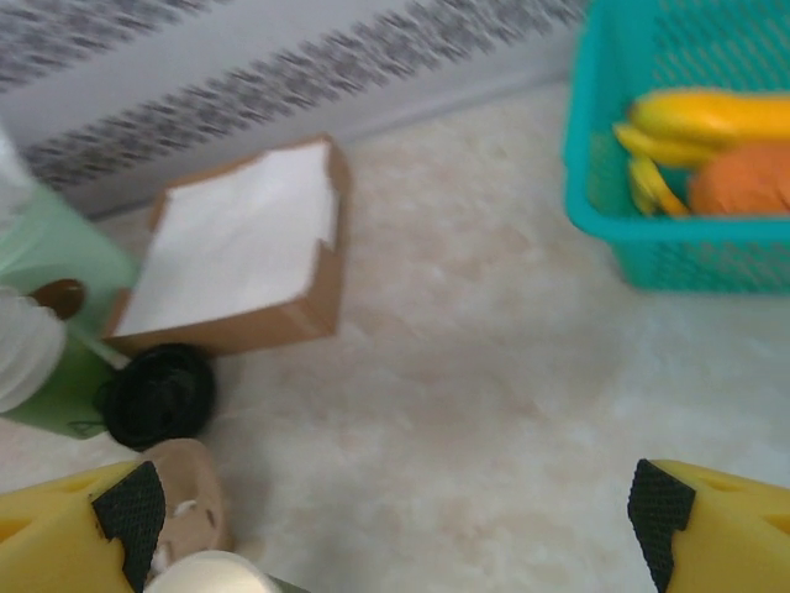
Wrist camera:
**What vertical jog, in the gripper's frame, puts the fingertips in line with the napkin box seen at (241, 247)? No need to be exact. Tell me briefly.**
The gripper should go 3 in down.

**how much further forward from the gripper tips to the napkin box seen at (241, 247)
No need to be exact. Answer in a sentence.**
Counting only the direction the gripper points, the napkin box seen at (241, 247) is ahead of the jaw tips by 14 in.

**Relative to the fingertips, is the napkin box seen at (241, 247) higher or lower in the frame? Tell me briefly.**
In the frame, the napkin box seen at (241, 247) appears higher than the fingertips.

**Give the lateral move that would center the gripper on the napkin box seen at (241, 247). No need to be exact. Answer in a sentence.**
The side-to-side move that centers the gripper on the napkin box seen at (241, 247) is 6 in to the left.

